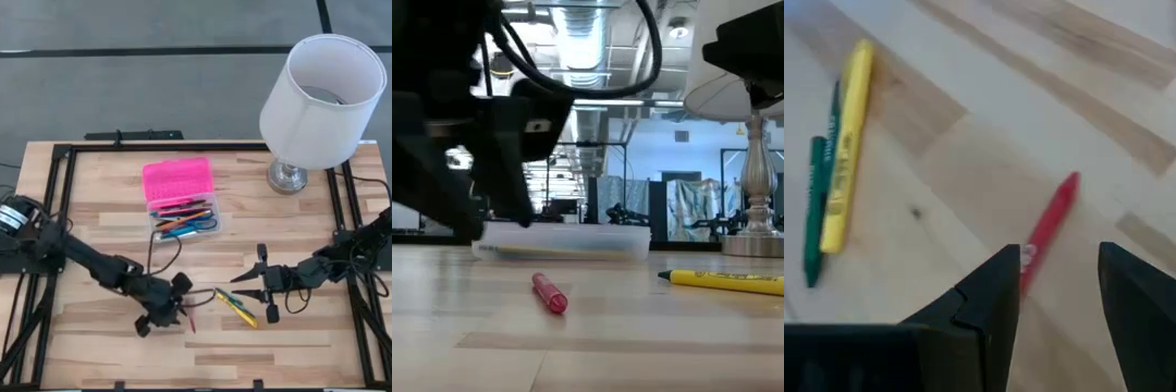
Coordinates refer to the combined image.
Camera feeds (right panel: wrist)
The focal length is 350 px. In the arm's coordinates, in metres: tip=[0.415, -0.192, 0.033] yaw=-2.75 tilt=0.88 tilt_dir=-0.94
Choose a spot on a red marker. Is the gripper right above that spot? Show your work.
Red marker: pixel (1044, 226)
Going straight down, the gripper lands at: (1080, 288)
Offset right in the image ≈ -0.012 m
Offset up in the image ≈ 0.026 m
Image right, in the arm's axes = (cos(yaw), sin(yaw)) = (cos(-2.75), sin(-2.75)) = (-0.924, -0.382)
Image up, in the arm's axes = (-sin(yaw), cos(yaw)) = (0.382, -0.924)
Move = offset right × image right + offset up × image up = -0.012 × (-0.924, -0.382) + 0.026 × (0.382, -0.924) = (0.021, -0.019) m
New position = tip + move = (0.415, -0.192) + (0.021, -0.019) = (0.436, -0.211) m
Length of the move = √(0.021² + (-0.019)²) = 0.028 m
Lined up (within 0.02 m)? 0.028 ≥ 0.02, so no
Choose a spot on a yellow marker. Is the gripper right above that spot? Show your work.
Yellow marker: pixel (847, 158)
Going straight down, the gripper lands at: (1080, 288)
Offset right in the image ≈ -0.117 m
Offset up in the image ≈ 0.074 m
Image right, in the arm's axes = (cos(yaw), sin(yaw)) = (cos(-2.75), sin(-2.75)) = (-0.924, -0.382)
Image up, in the arm's axes = (-sin(yaw), cos(yaw)) = (0.382, -0.924)
Move = offset right × image right + offset up × image up = -0.117 × (-0.924, -0.382) + 0.074 × (0.382, -0.924) = (0.136, -0.024) m
New position = tip + move = (0.415, -0.192) + (0.136, -0.024) = (0.551, -0.216) m
Length of the move = √(0.136² + (-0.024)²) = 0.138 m
Lined up (within 0.02 m)? 0.138 ≥ 0.02, so no
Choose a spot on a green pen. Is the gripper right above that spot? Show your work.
Green pen: pixel (816, 207)
Going straight down, the gripper lands at: (1080, 288)
Offset right in the image ≈ -0.133 m
Offset up in the image ≈ 0.048 m
Image right, in the arm's axes = (cos(yaw), sin(yaw)) = (cos(-2.75), sin(-2.75)) = (-0.924, -0.382)
Image up, in the arm's axes = (-sin(yaw), cos(yaw)) = (0.382, -0.924)
Move = offset right × image right + offset up × image up = -0.133 × (-0.924, -0.382) + 0.048 × (0.382, -0.924) = (0.141, 0.006) m
New position = tip + move = (0.415, -0.192) + (0.141, 0.006) = (0.556, -0.186) m
Length of the move = √(0.141² + 0.006²) = 0.141 m
Lined up (within 0.02 m)? 0.141 ≥ 0.02, so no
